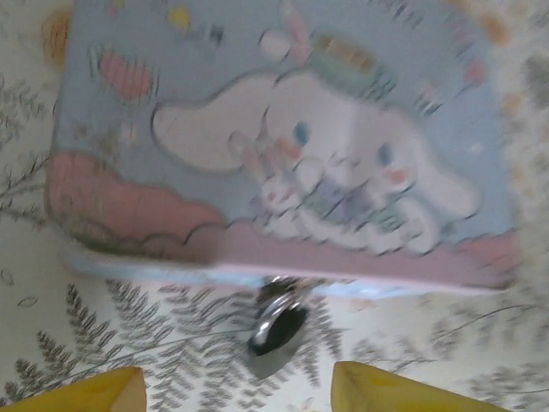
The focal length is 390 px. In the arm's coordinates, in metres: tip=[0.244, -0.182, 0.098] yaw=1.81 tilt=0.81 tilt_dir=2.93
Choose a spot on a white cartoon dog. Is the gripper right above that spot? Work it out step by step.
White cartoon dog: pixel (279, 150)
Going straight down, the gripper lands at: (157, 367)
Offset right in the image ≈ 0.016 m
Offset up in the image ≈ 0.067 m
Image right, in the arm's axes = (cos(yaw), sin(yaw)) = (cos(1.81), sin(1.81)) = (-0.237, 0.972)
Image up, in the arm's axes = (-sin(yaw), cos(yaw)) = (-0.972, -0.237)
Move = offset right · image right + offset up · image up = 0.016 · (-0.237, 0.972) + 0.067 · (-0.972, -0.237) = (-0.069, 0.000) m
New position = tip + move = (0.244, -0.182) + (-0.069, 0.000) = (0.175, -0.182) m
Length of the move = √((-0.069)² + 0.000²) = 0.069 m
Lined up (within 0.02 m)? 0.069 ≥ 0.02, so no
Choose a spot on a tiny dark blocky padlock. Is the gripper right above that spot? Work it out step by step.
Tiny dark blocky padlock: pixel (273, 326)
Going straight down, the gripper lands at: (157, 367)
Offset right in the image ≈ 0.040 m
Offset up in the image ≈ 0.016 m
Image right, in the arm's axes = (cos(yaw), sin(yaw)) = (cos(1.81), sin(1.81)) = (-0.237, 0.972)
Image up, in the arm's axes = (-sin(yaw), cos(yaw)) = (-0.972, -0.237)
Move = offset right · image right + offset up · image up = 0.040 · (-0.237, 0.972) + 0.016 · (-0.972, -0.237) = (-0.025, 0.035) m
New position = tip + move = (0.244, -0.182) + (-0.025, 0.035) = (0.219, -0.147) m
Length of the move = √((-0.025)² + 0.035²) = 0.043 m
Lined up (within 0.02 m)? 0.043 ≥ 0.02, so no
